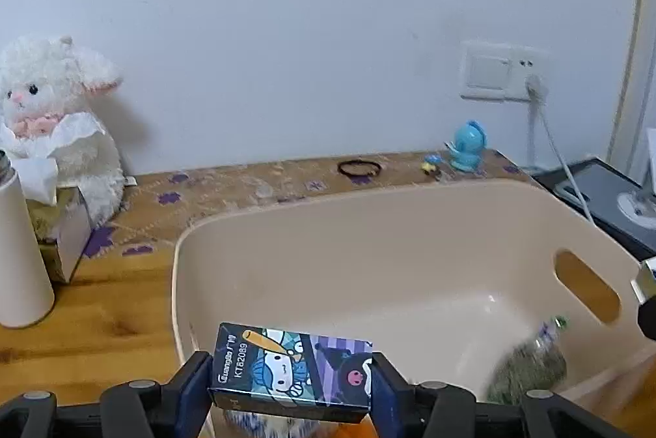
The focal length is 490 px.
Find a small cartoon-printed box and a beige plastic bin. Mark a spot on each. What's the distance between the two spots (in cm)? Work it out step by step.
Small cartoon-printed box: at (265, 369), depth ≈ 13.4 cm
Beige plastic bin: at (442, 275), depth ≈ 39.8 cm
Gap in the image plane ≈ 13.6 cm
Depth gap = 39.8 − 13.4 = 26.4 cm
Total distance = √(gap in the image plane² + depth gap²) = √(13.6² + 26.4²) = 29.7 cm
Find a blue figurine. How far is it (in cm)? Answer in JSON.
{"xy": [471, 139], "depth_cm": 63.7}
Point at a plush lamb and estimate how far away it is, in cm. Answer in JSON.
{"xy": [52, 133], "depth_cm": 47.7}
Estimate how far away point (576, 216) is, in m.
0.33
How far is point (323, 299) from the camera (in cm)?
37.8
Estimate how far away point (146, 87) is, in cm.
58.4
